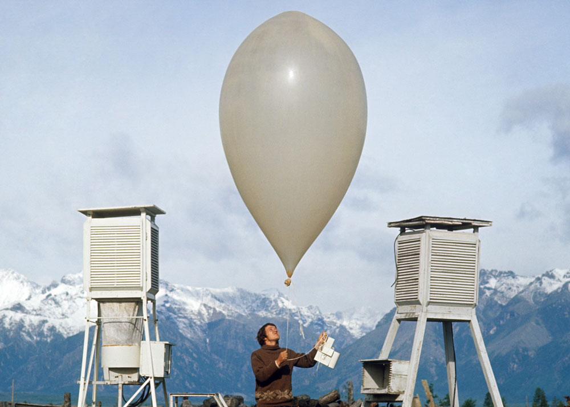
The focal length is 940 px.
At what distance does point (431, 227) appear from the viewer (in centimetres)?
2217

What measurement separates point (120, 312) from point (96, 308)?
0.81m

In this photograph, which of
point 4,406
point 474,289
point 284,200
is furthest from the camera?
point 4,406

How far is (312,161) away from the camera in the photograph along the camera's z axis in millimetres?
15156

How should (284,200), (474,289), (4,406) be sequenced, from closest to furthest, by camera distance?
1. (284,200)
2. (474,289)
3. (4,406)

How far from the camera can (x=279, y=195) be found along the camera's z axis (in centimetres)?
1531

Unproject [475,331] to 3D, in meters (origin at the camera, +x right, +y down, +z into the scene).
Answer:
(4.51, 3.03, 22.23)

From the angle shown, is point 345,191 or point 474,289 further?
point 474,289

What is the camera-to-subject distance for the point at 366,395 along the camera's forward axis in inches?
883

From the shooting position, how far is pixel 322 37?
1588 centimetres

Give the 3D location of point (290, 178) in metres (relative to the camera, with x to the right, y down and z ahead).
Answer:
(0.09, -0.40, 15.16)

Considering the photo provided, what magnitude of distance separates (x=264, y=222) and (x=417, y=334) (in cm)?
752

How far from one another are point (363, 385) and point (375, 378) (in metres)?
0.36

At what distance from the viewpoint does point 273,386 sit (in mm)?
12820

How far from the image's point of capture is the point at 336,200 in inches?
629

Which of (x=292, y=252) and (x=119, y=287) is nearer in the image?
(x=292, y=252)

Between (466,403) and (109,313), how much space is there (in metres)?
53.4

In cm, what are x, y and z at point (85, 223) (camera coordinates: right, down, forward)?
(-482, 48, 2275)

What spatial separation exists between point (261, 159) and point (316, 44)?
7.12 ft

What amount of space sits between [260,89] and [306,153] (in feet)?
4.24

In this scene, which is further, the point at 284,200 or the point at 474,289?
the point at 474,289

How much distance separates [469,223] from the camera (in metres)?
22.0

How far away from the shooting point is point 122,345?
22703mm
